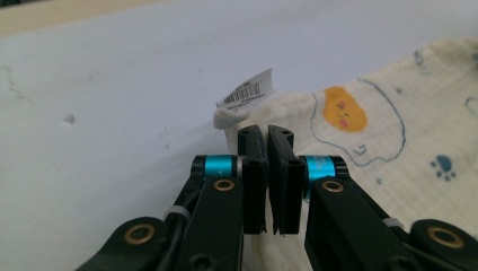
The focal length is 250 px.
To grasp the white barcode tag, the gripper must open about 1.2 centimetres.
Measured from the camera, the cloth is 16.1 centimetres away.
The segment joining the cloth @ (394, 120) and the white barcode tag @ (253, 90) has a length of 10.0 centimetres.
